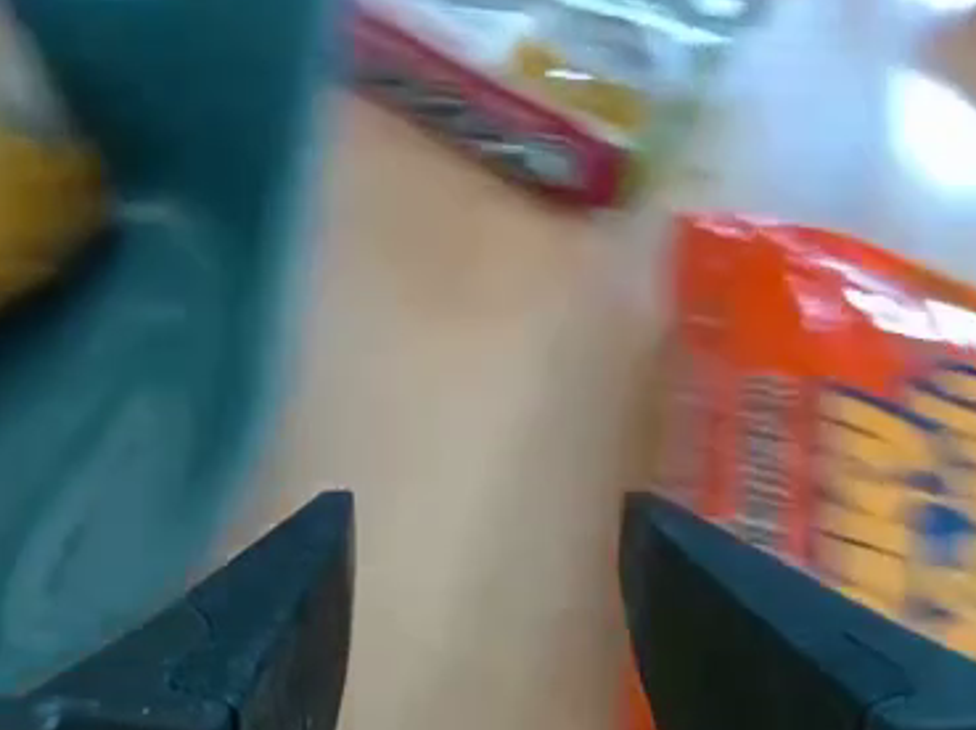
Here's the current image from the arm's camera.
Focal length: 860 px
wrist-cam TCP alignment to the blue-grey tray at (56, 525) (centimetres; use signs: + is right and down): (-8, +3)
